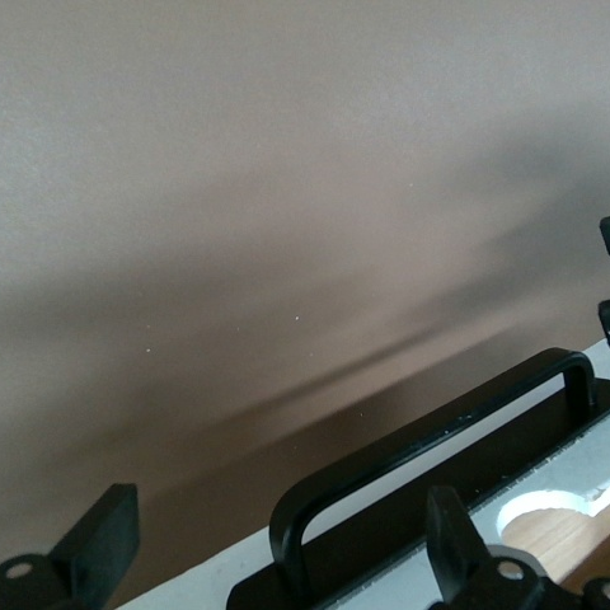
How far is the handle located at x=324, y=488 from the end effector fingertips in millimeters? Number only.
17
